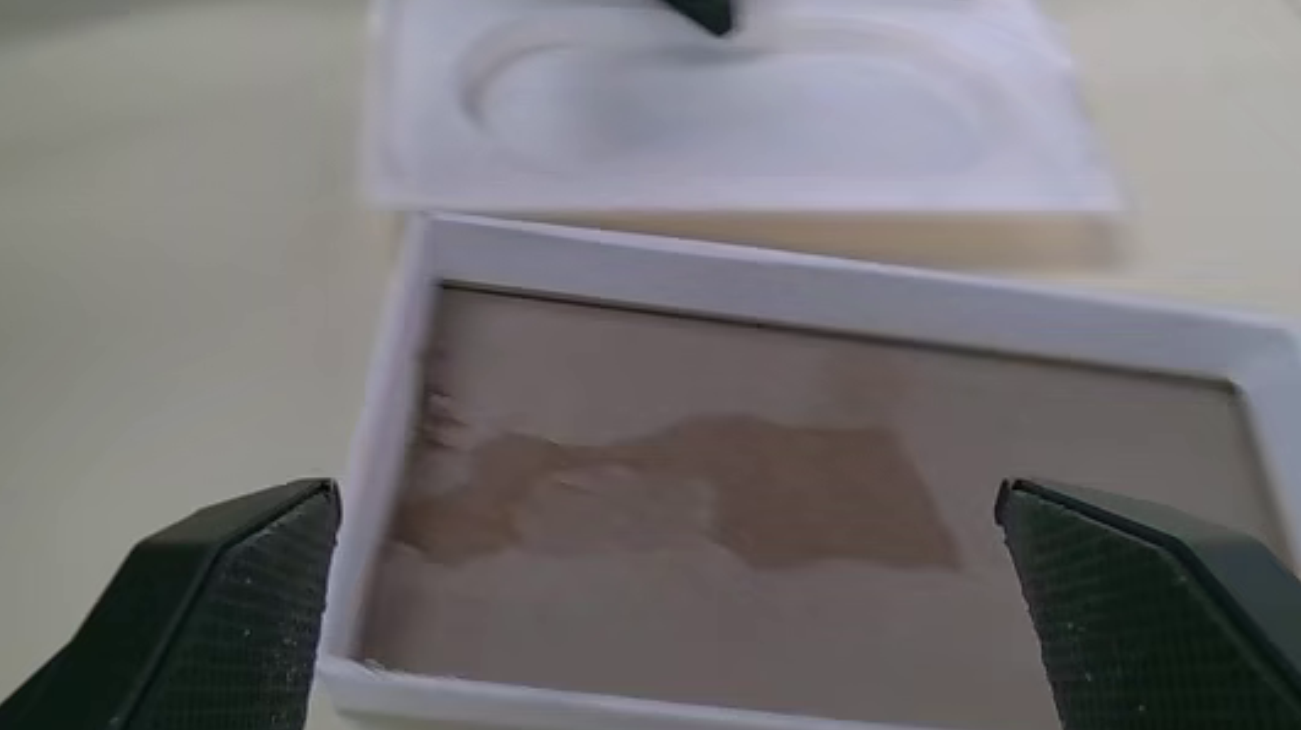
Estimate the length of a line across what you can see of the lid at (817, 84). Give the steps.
Physical size ≈ 18.7 cm
Opposite edges: (371, 84), (1074, 84)
Size in pixels = 1074 − 371 = 703 px
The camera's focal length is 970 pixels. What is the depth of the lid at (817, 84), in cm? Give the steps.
Depth = focal length × physical size ÷ size in pixels = 970 × 18.7 ÷ 703 = 25.8 cm
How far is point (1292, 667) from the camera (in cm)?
6.1
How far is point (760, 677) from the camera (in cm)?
16.6
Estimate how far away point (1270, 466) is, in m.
0.199
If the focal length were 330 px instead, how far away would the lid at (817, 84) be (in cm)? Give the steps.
Depth = focal length × physical size ÷ size in pixels = 330 × 18.7 ÷ 703 = 8.8 cm
